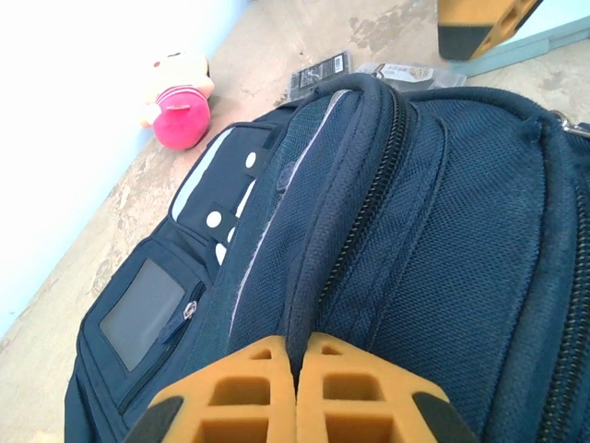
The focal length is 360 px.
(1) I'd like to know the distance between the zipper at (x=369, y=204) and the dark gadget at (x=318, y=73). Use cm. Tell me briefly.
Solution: Around 42.2 centimetres, point to point.
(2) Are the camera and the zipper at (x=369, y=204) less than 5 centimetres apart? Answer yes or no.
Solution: no
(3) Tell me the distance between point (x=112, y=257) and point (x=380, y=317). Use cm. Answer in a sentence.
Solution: I get 47.3 centimetres.
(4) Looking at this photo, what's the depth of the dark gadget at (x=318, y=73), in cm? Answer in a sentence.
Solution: It's roughly 47.5 centimetres from the lens.
